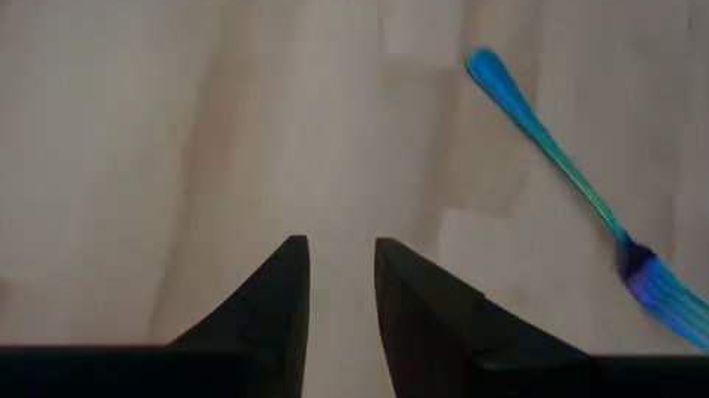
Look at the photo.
In the tool frame, the up-or-down offset from the tool line to the blue fork at [658, 289] is 0.092 m down.
The distance from the camera to the blue fork at [658, 289] is 0.265 m.
The sideways correction needed to align the end effector with the blue fork at [658, 289] is 0.185 m to the right.
